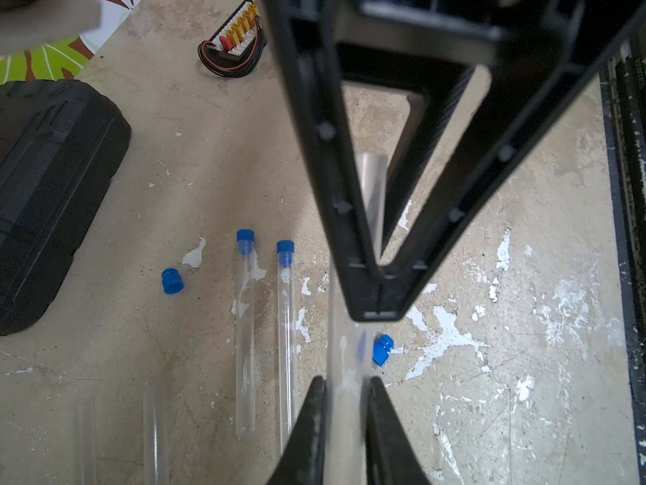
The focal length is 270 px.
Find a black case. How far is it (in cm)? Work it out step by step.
Location: (44, 133)
Edge pixels: (45, 81), (45, 311)
Size in pixels = 311 - 81 = 230 px
Actual size ≈ 22.8 cm
Distance from the camera = focal length × actual size / size in pixels = 270 × 22.8 / 230 = 26.8 cm
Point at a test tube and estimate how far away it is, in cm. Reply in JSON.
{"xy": [246, 253], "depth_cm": 26.1}
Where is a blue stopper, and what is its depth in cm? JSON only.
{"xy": [170, 277], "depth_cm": 25.3}
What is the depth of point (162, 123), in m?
0.350
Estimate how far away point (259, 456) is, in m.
0.203
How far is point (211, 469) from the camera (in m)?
0.203
